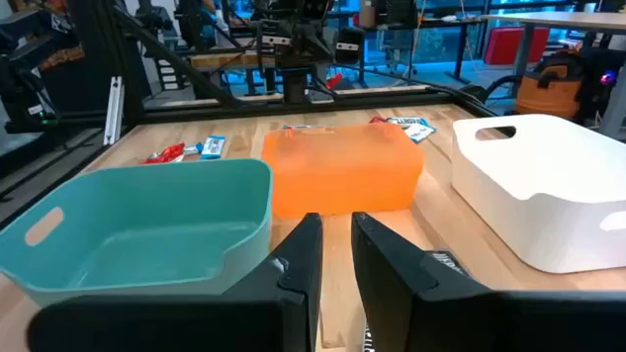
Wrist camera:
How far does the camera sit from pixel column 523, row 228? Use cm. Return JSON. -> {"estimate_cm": 28.5}
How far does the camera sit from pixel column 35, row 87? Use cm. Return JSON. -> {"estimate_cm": 68.2}
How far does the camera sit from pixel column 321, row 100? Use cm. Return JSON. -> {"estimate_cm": 74.5}
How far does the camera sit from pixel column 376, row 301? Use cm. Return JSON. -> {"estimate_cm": 8.2}
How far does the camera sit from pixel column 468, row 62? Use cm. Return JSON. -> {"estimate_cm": 468.8}
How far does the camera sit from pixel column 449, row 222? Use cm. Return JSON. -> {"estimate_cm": 35.2}
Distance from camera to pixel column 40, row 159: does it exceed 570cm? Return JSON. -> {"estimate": false}
